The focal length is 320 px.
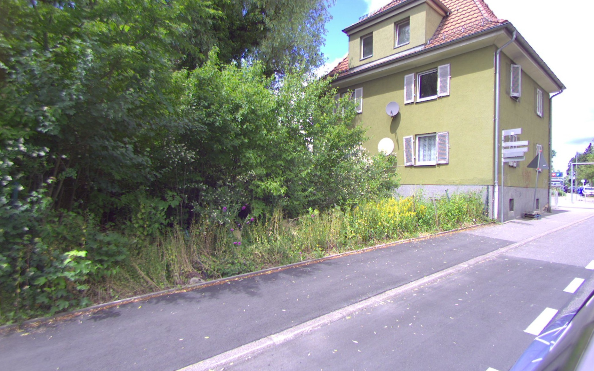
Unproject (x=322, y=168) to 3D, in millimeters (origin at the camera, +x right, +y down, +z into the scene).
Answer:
(693, -458, 8852)

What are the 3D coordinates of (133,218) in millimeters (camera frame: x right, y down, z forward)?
(-2558, 494, 4925)

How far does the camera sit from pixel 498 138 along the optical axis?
39.3 ft

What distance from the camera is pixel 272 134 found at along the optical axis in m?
6.86

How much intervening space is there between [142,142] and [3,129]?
124 inches

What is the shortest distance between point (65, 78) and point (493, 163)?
13085 millimetres

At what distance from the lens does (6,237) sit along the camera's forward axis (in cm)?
312

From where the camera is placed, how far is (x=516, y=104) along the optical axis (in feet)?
44.8

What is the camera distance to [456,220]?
10.7 metres

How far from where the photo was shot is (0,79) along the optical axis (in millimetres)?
3421

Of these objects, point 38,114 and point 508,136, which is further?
point 508,136

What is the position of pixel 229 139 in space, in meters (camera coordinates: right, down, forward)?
(-1.34, -0.88, 6.25)

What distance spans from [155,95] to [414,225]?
7105 millimetres

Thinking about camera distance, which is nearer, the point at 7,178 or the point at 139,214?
the point at 7,178

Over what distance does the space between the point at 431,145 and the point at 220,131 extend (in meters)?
10.8

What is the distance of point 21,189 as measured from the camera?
11.3 feet

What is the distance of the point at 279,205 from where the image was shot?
719 cm

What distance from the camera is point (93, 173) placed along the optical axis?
5169mm

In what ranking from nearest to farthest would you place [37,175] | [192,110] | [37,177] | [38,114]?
1. [38,114]
2. [37,175]
3. [37,177]
4. [192,110]

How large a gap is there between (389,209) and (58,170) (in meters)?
7.15

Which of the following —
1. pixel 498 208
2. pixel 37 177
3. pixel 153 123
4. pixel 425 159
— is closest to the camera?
pixel 37 177

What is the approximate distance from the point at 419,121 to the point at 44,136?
44.8ft

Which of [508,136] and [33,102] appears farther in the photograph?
[508,136]
